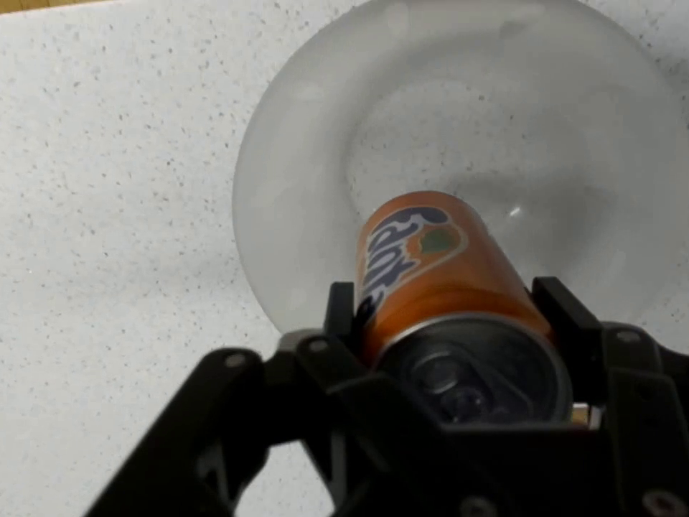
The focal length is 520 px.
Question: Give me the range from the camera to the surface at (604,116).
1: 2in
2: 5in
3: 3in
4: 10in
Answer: 4

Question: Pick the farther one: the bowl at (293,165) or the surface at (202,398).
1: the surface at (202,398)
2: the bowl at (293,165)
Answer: 2

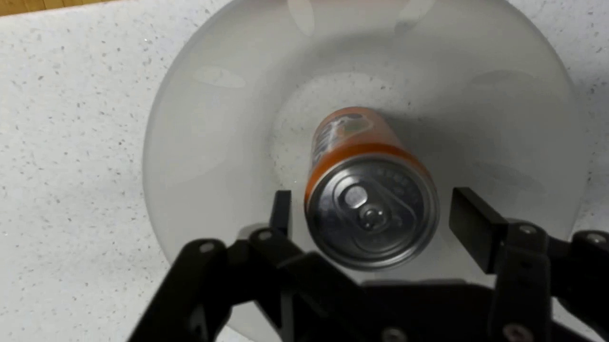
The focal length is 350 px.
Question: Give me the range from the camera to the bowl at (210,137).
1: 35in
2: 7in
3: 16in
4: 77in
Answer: 2

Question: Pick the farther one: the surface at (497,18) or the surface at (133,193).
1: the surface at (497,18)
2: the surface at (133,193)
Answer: 2

